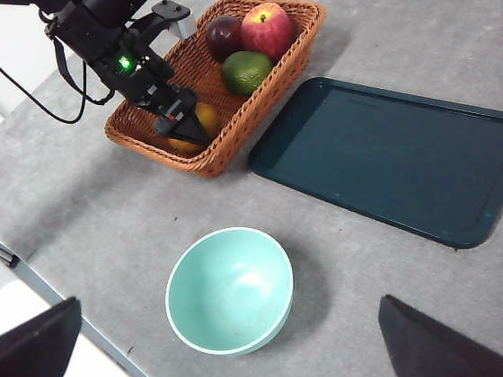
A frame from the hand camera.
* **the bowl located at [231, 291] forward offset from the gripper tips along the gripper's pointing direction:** 24.7cm.
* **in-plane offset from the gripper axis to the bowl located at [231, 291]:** 0.1cm right, then 15.0cm down.
